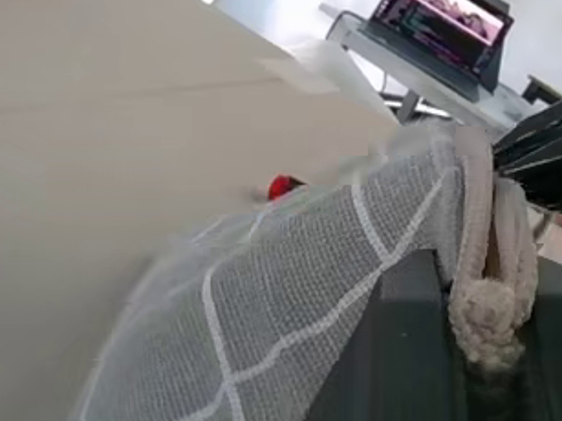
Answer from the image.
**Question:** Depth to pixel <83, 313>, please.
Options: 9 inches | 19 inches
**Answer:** 9 inches

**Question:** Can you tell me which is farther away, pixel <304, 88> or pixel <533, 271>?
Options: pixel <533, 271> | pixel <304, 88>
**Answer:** pixel <304, 88>

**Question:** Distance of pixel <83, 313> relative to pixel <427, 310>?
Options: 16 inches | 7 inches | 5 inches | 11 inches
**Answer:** 7 inches

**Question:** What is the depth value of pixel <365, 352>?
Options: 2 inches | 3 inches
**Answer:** 3 inches

